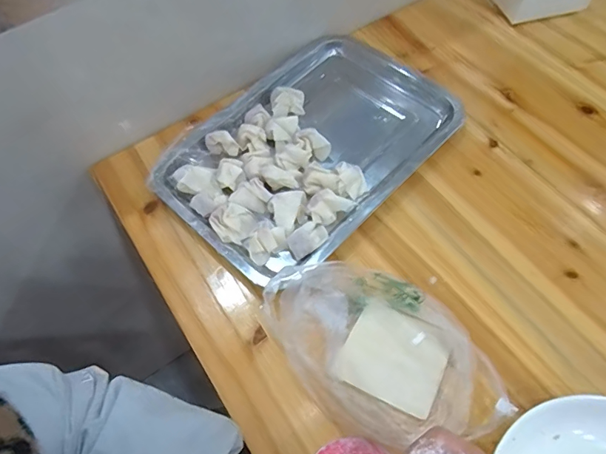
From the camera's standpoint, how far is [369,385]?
38.4 cm

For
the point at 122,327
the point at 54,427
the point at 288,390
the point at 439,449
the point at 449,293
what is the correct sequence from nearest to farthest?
the point at 439,449 → the point at 54,427 → the point at 288,390 → the point at 449,293 → the point at 122,327

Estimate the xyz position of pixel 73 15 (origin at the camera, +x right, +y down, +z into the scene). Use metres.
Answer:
(-0.191, -0.176, 0.379)

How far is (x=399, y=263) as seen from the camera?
0.442 m

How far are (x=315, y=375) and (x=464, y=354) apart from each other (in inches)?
4.68

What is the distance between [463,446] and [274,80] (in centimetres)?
41.5

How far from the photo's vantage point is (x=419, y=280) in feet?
1.427

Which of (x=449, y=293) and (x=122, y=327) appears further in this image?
(x=122, y=327)

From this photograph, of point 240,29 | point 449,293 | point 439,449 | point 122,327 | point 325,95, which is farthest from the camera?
point 122,327

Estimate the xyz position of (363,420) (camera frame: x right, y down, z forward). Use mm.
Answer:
(47, 150, 361)

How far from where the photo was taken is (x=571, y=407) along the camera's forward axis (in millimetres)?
347

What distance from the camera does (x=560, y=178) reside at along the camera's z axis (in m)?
0.482

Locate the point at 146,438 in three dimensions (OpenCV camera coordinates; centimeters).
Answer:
(-10.2, 13.7, 29.7)

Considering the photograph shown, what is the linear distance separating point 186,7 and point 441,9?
1.116ft

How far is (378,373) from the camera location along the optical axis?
0.388m

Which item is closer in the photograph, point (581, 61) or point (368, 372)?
point (368, 372)

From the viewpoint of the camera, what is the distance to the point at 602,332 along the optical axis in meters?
0.403

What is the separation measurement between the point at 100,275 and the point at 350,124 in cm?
41.0

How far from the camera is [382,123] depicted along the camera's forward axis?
0.510m

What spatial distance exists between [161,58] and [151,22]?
4.1 centimetres

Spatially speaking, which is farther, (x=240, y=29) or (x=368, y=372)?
(x=240, y=29)

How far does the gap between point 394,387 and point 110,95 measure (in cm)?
38.7

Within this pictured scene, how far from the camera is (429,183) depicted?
0.475 m
